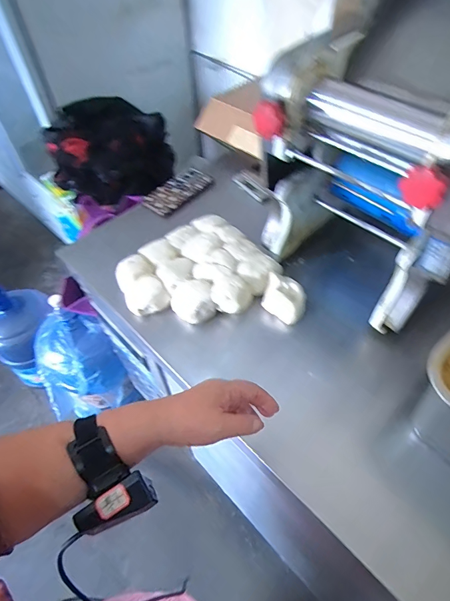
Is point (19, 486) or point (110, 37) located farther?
point (110, 37)

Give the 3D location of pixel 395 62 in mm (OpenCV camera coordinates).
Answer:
(230, -321, 527)

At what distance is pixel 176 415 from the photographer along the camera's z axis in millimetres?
376

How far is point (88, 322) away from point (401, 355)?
2.872 ft

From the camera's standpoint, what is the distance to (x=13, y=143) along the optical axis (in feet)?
6.125

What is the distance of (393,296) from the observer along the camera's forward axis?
0.589m

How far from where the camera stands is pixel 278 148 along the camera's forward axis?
54.7cm

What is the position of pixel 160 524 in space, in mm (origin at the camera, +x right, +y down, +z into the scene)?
(-202, 704, 1226)

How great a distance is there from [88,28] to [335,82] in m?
1.017

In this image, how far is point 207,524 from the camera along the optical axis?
1.204 meters

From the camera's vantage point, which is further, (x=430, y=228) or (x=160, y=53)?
(x=160, y=53)

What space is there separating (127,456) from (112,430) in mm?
28

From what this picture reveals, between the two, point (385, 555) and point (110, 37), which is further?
point (110, 37)

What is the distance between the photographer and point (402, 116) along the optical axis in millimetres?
524

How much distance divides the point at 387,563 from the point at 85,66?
147.2 cm

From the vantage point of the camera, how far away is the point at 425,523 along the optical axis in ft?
1.870

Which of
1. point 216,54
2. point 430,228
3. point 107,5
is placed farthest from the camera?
point 216,54

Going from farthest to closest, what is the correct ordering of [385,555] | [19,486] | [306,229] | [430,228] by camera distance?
[306,229] > [385,555] > [430,228] > [19,486]

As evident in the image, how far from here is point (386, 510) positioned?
1.997 ft

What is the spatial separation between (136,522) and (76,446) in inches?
41.80

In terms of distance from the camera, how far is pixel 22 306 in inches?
51.65

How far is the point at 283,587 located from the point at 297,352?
0.765m

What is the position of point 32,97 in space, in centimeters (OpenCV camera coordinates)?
(-56.1, -59.0, 113.3)
